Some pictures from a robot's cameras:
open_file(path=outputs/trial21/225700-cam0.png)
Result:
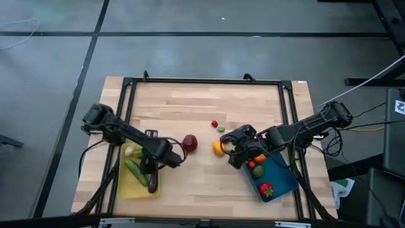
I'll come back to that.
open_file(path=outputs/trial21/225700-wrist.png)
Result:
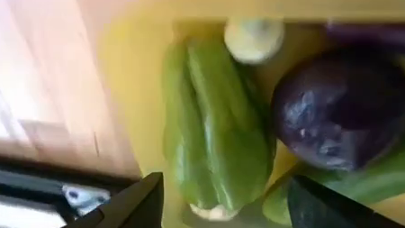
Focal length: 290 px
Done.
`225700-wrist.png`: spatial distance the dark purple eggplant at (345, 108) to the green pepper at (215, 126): 6.1 cm
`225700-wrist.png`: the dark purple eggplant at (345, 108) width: 5.8 cm
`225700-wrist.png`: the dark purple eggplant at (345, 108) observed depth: 12.8 cm
